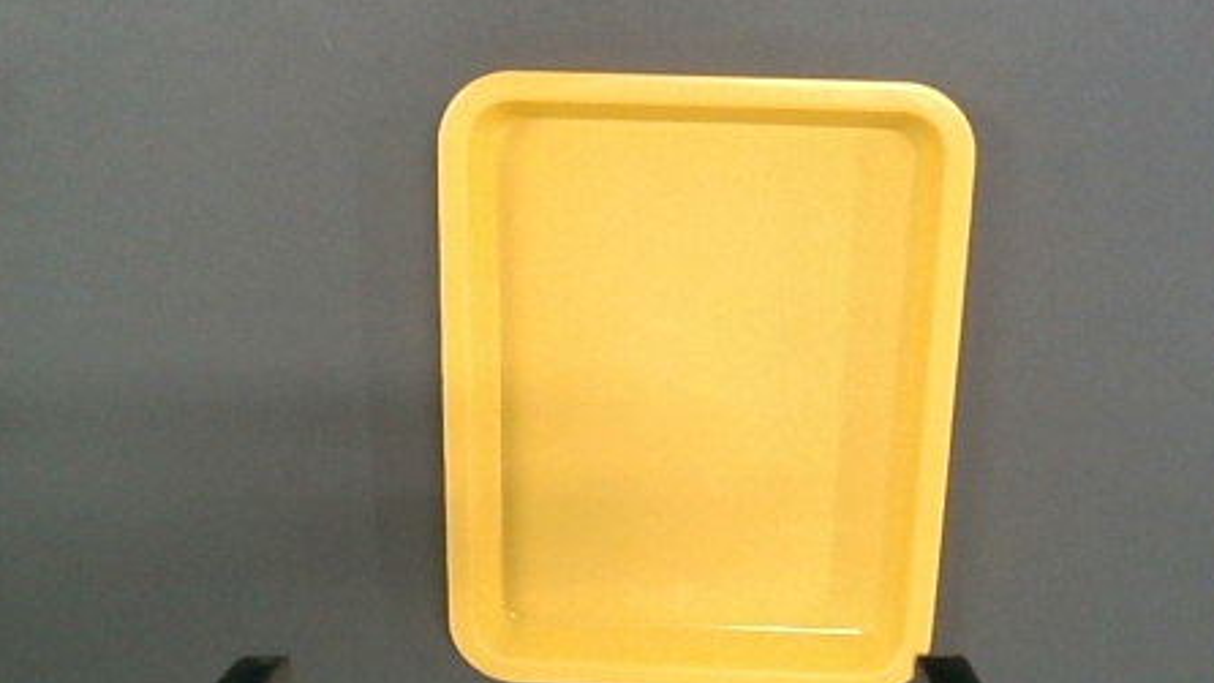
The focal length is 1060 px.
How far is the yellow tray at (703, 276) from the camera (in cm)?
54.6
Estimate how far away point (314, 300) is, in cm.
57.1
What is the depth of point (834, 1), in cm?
52.4
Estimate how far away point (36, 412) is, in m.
0.595
